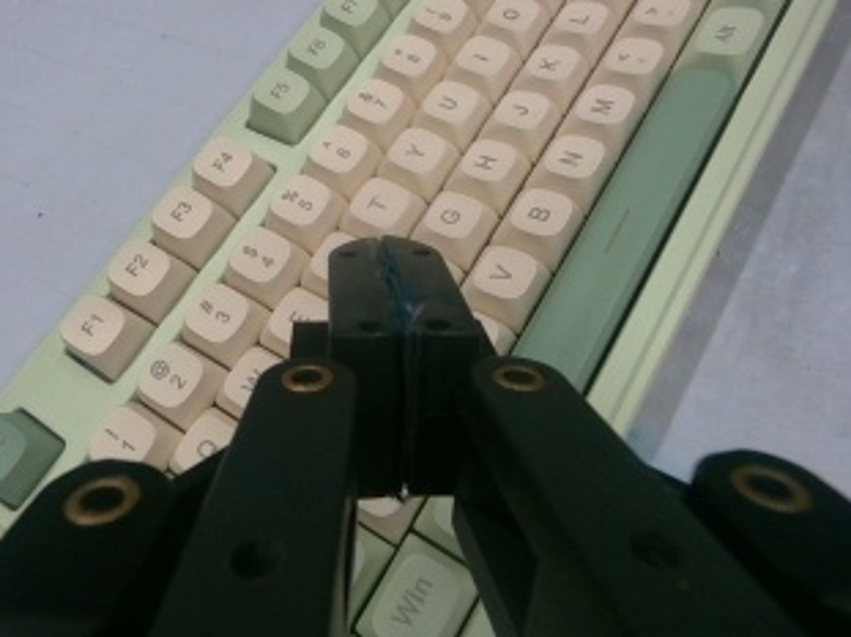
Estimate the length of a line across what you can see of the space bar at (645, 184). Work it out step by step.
True size ≈ 1.7 cm
Endpoints: (617, 169), (680, 202)
Size in the image = √((680 − 617)² + (202 − 169)²) = 71 px
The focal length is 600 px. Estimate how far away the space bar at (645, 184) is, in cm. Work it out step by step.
Depth = focal length × true size ÷ size in the image = 600 × 1.7 ÷ 71 = 14.4 cm
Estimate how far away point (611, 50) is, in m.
0.163
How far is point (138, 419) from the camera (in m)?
0.141
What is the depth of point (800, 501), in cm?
6.0
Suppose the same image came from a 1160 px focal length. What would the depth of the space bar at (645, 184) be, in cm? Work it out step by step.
Depth = focal length × true size ÷ size in the image = 1160 × 1.7 ÷ 71 = 27.8 cm
